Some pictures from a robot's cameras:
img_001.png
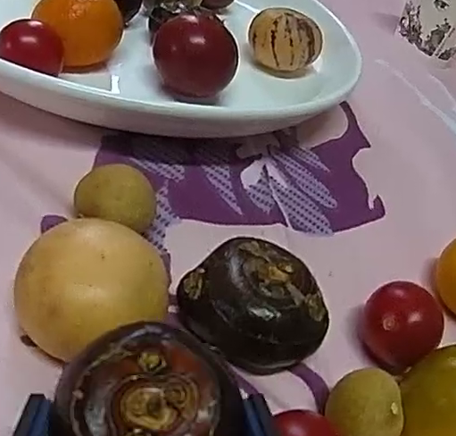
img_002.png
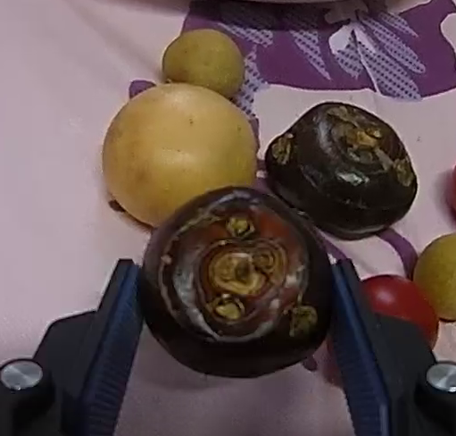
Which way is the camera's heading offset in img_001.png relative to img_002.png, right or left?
right
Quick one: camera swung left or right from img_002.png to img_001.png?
right
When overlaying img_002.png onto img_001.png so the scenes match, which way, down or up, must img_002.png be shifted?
down
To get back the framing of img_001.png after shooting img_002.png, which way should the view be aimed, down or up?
up
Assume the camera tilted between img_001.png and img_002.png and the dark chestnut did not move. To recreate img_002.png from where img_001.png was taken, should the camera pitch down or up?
down
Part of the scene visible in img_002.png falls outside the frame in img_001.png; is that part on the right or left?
left
